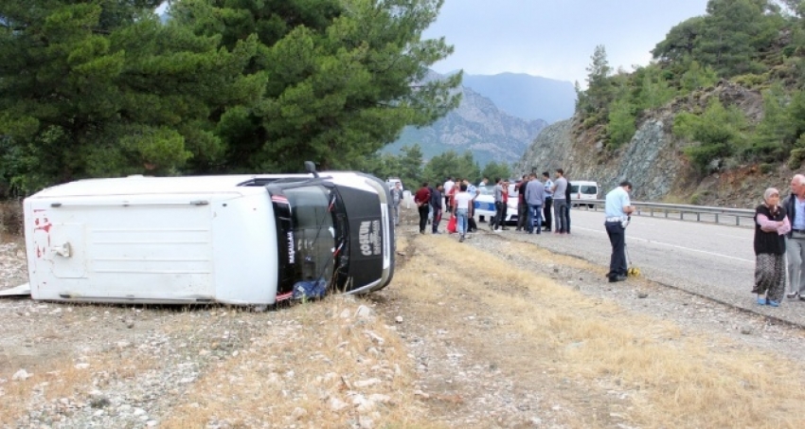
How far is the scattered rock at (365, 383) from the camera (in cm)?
624.6
